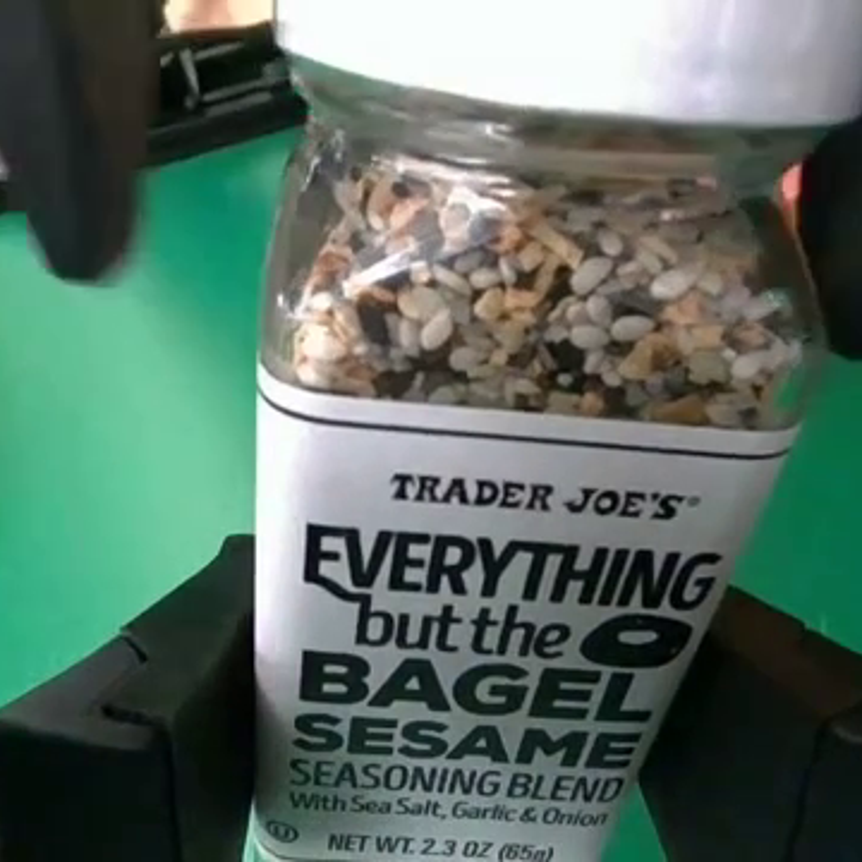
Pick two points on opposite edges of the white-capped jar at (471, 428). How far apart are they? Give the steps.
Real size ≈ 4.3 cm
Endpoints: (256, 424), (795, 435)
Size in the image = sqrt((795 - 256)^2 + (435 - 424)^2) = 539 px
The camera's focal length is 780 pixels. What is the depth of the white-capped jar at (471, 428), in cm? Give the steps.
Depth = focal length * real size / size in the image = 780 * 4.3 / 539 = 6.2 cm
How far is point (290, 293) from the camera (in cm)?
6.1
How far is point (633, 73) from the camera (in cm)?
4.8
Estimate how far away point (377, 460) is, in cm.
6.2
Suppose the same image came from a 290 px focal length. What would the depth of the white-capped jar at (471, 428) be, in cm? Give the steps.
Depth = focal length * real size / size in the image = 290 * 4.3 / 539 = 2.3 cm
